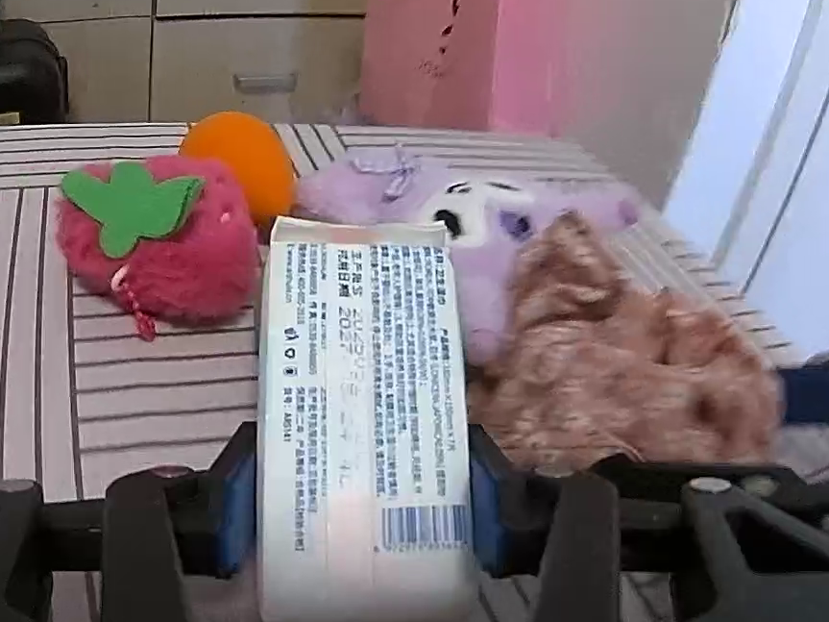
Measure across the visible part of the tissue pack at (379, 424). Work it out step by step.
Actual size ≈ 4.2 cm
Opposite edges: (257, 428), (466, 422)
Size in the image = sqrt((466 - 257)^2 + (428 - 422)^2) = 209 px
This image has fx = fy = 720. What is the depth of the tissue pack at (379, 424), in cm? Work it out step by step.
Depth = focal length * actual size / size in the image = 720 * 4.2 / 209 = 14.5 cm
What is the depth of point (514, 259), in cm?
21.4
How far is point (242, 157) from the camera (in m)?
0.25
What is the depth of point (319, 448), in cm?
13.7
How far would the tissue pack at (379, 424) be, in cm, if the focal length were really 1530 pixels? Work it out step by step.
Depth = focal length * actual size / size in the image = 1530 * 4.2 / 209 = 30.7 cm
